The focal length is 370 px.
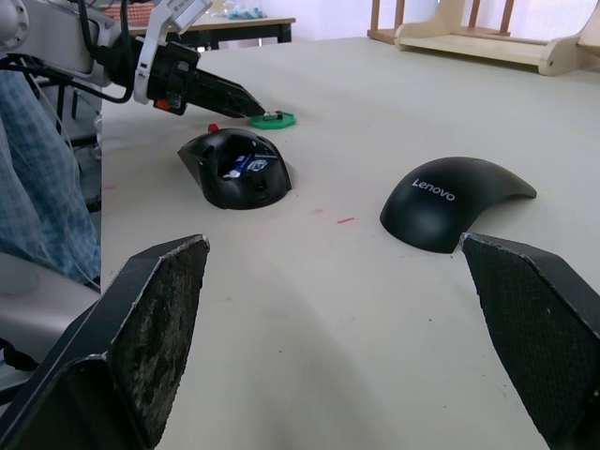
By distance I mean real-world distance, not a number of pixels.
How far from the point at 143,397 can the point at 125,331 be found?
14 millimetres

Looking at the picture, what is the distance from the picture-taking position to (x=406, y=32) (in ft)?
2.469

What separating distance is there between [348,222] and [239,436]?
139mm

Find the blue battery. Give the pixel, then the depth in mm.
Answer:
[246, 164], 246 mm

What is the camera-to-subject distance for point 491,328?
0.088 metres

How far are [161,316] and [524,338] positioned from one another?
7.3 centimetres

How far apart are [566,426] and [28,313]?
1.463 ft

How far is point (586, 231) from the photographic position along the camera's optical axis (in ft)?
0.709

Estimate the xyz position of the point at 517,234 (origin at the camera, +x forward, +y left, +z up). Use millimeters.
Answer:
(216, -129, -8)

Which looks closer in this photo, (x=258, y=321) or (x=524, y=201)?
(x=258, y=321)

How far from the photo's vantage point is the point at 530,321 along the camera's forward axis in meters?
0.072

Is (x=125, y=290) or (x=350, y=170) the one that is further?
(x=350, y=170)

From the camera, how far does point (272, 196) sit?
0.247 m

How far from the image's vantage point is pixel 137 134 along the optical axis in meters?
0.353

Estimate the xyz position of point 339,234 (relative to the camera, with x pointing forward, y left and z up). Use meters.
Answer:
(0.217, -0.023, -0.008)

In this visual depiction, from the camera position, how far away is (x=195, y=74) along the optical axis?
0.326 metres

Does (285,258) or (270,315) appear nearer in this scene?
(270,315)

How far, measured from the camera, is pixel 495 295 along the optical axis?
8.6 cm
